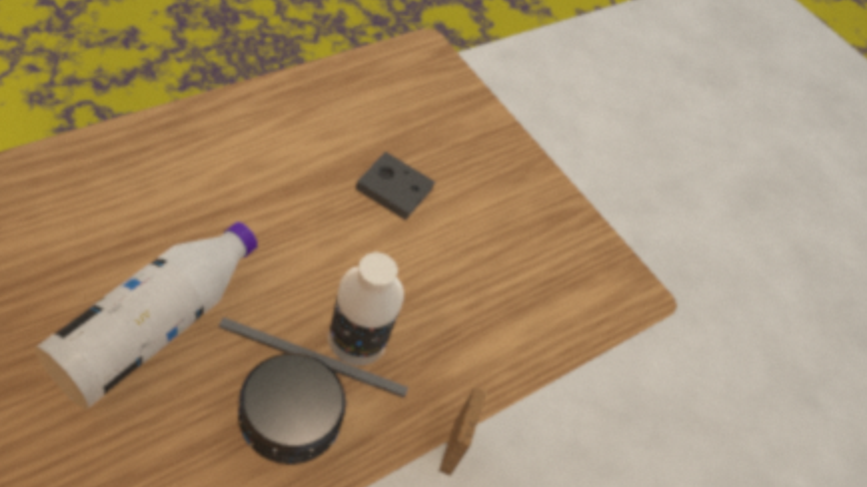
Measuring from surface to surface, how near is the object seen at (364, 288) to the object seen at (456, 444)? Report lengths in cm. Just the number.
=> 8
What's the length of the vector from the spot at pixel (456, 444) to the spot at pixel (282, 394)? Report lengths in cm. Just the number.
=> 14
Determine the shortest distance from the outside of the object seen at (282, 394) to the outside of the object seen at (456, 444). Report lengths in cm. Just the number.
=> 9
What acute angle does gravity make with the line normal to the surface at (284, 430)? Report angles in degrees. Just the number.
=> 0
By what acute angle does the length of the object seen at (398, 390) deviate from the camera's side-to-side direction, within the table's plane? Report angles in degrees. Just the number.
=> 16
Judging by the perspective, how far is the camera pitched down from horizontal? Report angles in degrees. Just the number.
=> 52
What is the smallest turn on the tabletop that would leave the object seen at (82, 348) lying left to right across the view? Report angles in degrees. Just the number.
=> 53
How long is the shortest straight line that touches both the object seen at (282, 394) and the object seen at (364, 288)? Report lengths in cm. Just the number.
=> 3
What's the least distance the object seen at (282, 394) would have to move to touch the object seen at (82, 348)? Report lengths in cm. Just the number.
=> 7
